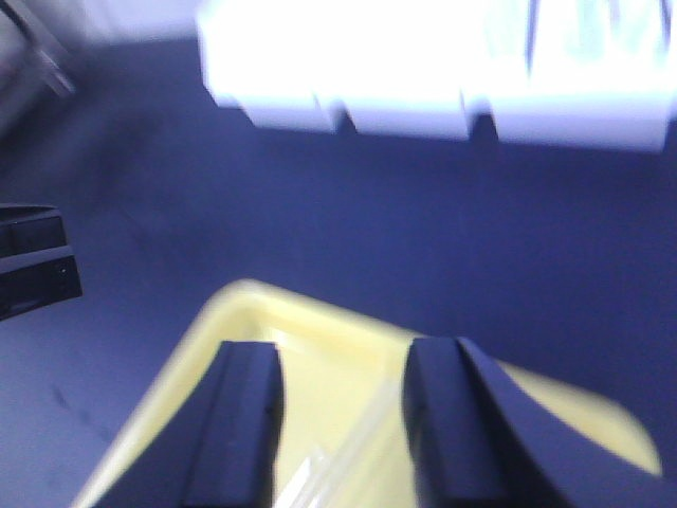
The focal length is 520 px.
Depth estimate for the surface at (236, 275), please. Answer in cm. No need to be exact. Answer in JSON.
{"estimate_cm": 49}
Quick one: depth of the surface at (255, 93)? Answer in cm. No need to be exact. Answer in JSON.
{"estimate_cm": 61}
How far is the surface at (180, 271) away from the surface at (255, 93)? Answer in cm. No need to be exact. Answer in JSON.
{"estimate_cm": 23}
Work out which of the surface at (524, 204) and the surface at (22, 26) is closer to the camera. Answer in JSON.
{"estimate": "surface at (524, 204)"}
Compute the norm of the vector from the surface at (236, 275) to the surface at (657, 260). Answer in cm. No need to be exact. Answer in JSON.
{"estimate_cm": 33}
